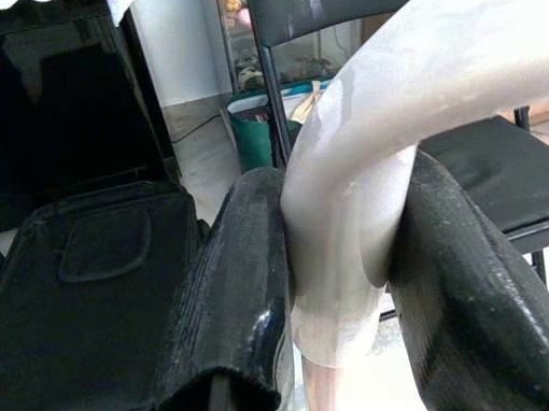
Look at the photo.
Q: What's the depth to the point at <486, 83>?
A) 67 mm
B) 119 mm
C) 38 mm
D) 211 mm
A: A) 67 mm
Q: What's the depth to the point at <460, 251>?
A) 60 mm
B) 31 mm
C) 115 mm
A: A) 60 mm
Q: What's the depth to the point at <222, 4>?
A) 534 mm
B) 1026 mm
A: B) 1026 mm
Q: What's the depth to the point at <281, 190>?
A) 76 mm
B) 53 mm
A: A) 76 mm
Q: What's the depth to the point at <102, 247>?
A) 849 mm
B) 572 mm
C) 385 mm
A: A) 849 mm
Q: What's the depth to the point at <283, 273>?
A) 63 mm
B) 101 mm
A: A) 63 mm
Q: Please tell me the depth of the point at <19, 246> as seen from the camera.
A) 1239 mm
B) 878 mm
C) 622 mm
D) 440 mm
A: B) 878 mm
